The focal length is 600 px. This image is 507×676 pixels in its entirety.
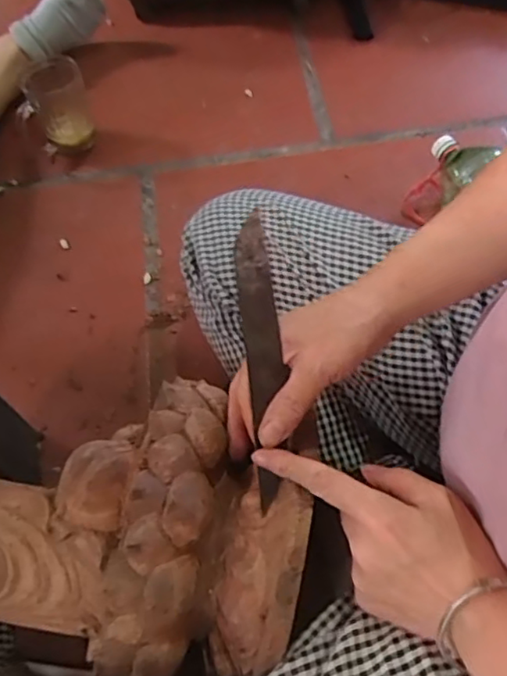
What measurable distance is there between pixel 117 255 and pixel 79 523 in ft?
1.442

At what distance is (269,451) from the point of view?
38.0 centimetres

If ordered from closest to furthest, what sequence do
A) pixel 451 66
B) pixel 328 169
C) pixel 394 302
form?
pixel 394 302 → pixel 328 169 → pixel 451 66

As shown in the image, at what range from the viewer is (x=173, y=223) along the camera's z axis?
778mm

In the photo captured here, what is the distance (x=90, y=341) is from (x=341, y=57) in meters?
0.605

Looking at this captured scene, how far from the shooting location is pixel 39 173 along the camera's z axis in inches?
32.84

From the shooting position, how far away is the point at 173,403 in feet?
1.408

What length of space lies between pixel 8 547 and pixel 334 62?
2.732 ft

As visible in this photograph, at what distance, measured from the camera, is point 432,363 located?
47.5 centimetres

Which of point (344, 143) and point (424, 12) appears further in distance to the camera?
point (424, 12)

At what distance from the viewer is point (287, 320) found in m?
0.396

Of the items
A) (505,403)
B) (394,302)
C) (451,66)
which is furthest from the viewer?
(451,66)

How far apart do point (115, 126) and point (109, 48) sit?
0.171m

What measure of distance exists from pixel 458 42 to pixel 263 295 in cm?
78.5

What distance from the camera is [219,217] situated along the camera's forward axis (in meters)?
0.589

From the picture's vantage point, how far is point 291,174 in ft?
2.661

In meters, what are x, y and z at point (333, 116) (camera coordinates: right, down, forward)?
(0.119, -0.329, 0.877)

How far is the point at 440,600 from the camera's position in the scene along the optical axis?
1.098 feet

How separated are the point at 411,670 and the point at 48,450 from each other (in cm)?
42.0

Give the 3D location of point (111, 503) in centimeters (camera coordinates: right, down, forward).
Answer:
(-8.7, 10.1, 37.9)

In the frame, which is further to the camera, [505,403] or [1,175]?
[1,175]

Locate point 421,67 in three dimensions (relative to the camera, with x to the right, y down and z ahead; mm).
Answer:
(264, -425, 924)

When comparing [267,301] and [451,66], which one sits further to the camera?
[451,66]
